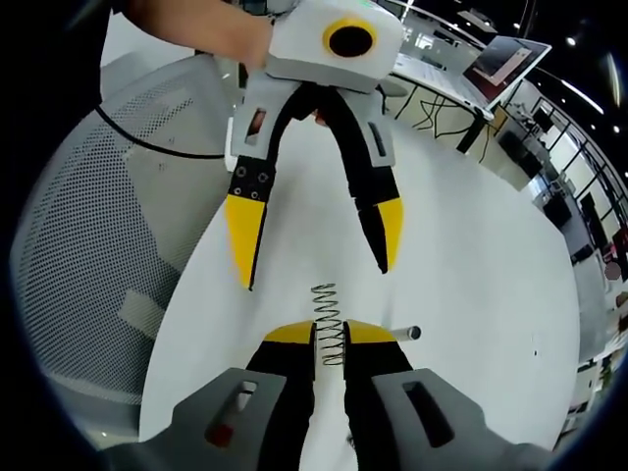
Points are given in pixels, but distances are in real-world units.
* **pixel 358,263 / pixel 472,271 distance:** 18.3cm
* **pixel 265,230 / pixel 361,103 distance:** 15.7cm
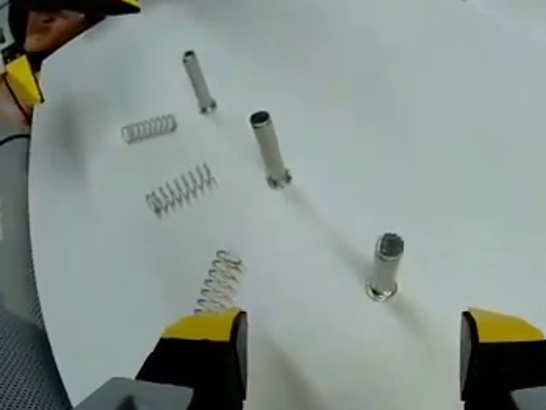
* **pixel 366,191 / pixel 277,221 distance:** 5.9cm
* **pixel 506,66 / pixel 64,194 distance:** 44.2cm
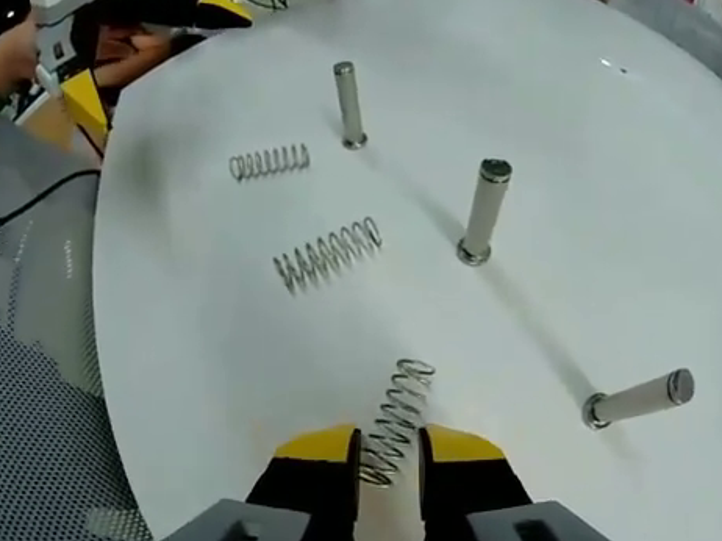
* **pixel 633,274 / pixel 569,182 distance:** 7.0cm
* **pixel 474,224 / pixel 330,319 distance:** 7.5cm
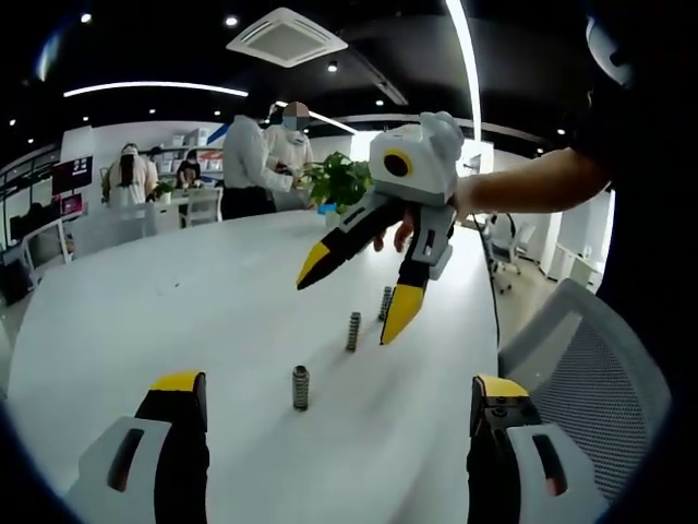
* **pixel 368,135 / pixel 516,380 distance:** 612.8cm
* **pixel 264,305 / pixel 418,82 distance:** 442.9cm
